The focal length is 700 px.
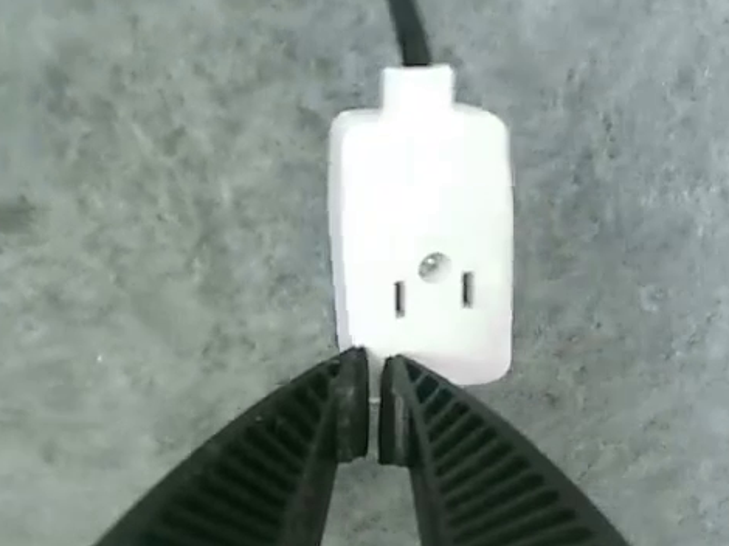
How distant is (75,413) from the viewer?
0.473 ft

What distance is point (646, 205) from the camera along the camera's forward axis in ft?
0.590

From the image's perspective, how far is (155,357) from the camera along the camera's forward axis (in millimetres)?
148

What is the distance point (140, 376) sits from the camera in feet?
0.485

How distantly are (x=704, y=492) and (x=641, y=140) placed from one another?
0.106 metres

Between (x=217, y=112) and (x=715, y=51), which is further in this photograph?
(x=715, y=51)

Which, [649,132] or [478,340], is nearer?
[478,340]

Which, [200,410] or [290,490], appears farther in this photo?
[200,410]

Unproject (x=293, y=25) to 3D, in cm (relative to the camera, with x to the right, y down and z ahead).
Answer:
(-1.5, -5.2, 14.8)

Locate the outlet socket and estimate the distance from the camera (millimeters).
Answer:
(424, 245), 141 millimeters

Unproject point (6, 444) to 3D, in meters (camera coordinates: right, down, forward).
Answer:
(-0.068, 0.033, 0.140)

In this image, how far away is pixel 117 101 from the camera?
0.139 metres

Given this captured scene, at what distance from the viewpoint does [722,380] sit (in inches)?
7.84

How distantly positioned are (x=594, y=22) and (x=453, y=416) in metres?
0.108

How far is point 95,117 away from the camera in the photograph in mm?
138

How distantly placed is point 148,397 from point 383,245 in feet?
0.190

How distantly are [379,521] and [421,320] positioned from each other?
0.148ft

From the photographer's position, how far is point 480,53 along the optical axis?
157 millimetres
